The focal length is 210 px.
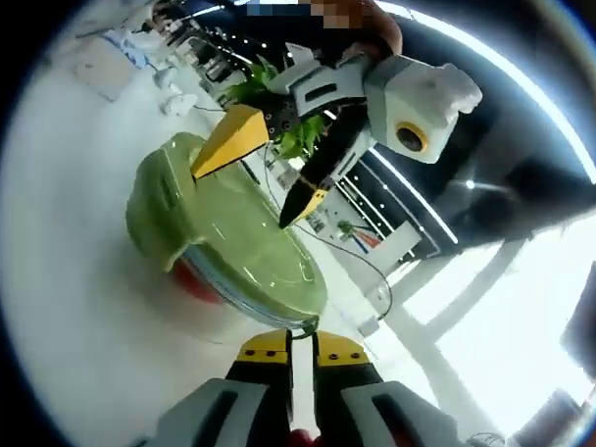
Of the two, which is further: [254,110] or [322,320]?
[322,320]

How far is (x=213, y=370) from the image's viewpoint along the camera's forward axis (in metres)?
0.097

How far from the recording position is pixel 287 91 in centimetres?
10.0

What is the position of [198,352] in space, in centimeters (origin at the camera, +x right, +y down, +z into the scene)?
(-6.4, 7.9, 10.0)

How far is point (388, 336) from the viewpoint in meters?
0.713

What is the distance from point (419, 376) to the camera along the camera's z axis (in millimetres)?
559

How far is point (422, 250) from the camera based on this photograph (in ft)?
16.620

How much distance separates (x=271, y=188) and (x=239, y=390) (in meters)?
0.828

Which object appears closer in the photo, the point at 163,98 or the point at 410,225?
the point at 163,98

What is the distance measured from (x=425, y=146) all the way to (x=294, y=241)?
0.479ft

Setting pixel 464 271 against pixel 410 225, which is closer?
pixel 464 271

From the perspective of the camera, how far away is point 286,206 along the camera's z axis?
0.204 m

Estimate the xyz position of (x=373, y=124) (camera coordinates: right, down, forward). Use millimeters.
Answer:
(59, -80, 146)

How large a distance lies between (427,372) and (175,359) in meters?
2.089

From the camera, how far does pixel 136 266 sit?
10.4 cm

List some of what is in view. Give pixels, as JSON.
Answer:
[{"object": "container", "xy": [198, 285]}]

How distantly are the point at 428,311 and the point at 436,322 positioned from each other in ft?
1.582

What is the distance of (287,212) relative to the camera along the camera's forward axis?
0.203 m
